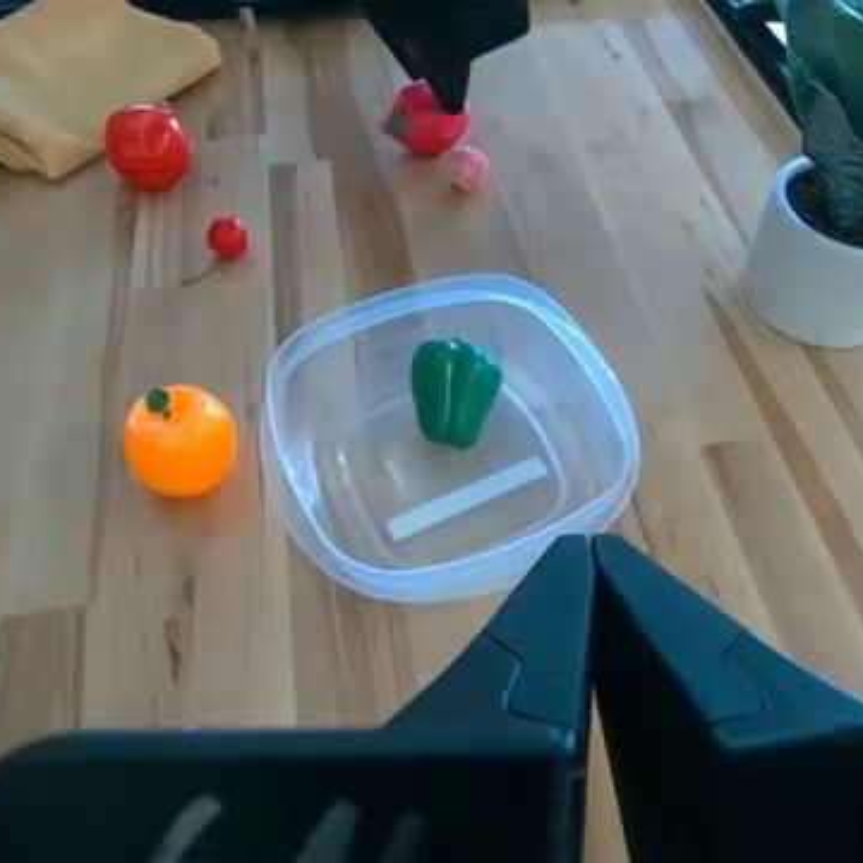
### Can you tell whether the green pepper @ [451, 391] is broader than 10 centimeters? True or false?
false

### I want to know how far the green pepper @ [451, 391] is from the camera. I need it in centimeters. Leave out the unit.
39.9

